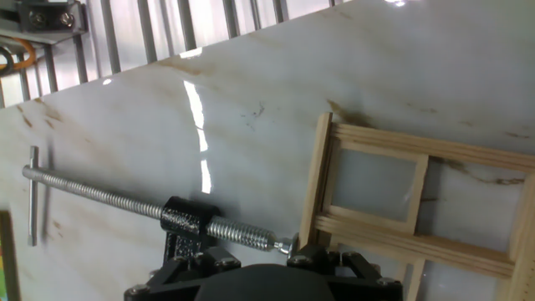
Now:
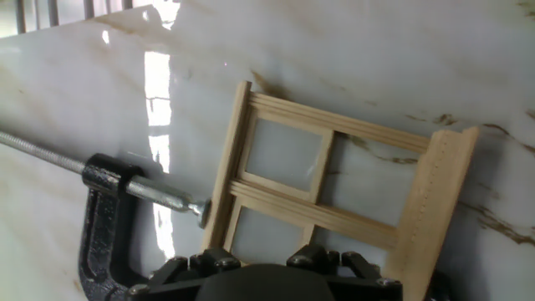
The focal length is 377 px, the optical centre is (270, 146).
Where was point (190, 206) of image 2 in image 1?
[275, 245]
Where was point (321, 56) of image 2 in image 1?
[404, 80]
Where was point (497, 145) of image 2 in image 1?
out of view
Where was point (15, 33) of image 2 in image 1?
[77, 83]
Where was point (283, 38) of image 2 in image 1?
[360, 65]
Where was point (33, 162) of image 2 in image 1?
[104, 209]
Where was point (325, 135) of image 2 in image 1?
[420, 161]
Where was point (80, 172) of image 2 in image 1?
[158, 217]
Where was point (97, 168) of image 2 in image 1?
[174, 212]
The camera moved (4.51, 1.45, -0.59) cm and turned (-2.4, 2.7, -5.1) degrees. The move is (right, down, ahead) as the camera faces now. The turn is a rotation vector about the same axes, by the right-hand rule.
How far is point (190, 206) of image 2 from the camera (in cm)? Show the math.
In image 1: (275, 245)
Lens distortion: small
Without the rotation = (275, 245) rotated by (2.4, -2.7, 5.1) degrees = (249, 228)
Shift in x = 249 - 190 = 59 px
Pixels from centre = 249 - 270 = -21 px
Depth = (focal length · move right - pixels from centre · move ahead) / shift = (377 · 4.51 - (-21) · (-0.59)) / 59 = (1700.27 - 12.39) / 59 = 1687.88 / 59 = 28.6 cm
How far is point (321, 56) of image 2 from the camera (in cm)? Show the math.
In image 1: (404, 80)
Lens distortion: small
Without the rotation = (404, 80) rotated by (2.4, -2.7, 5.1) degrees = (391, 76)
Shift in x = 391 - 321 = 70 px
Pixels from centre = 391 - 270 = 121 px
Depth = (focal length · move right - pixels from centre · move ahead) / shift = (377 · 4.51 - 121 · (-0.59)) / 70 = (1700.27 - (-71.39)) / 70 = 1771.66 / 70 = 25.3 cm
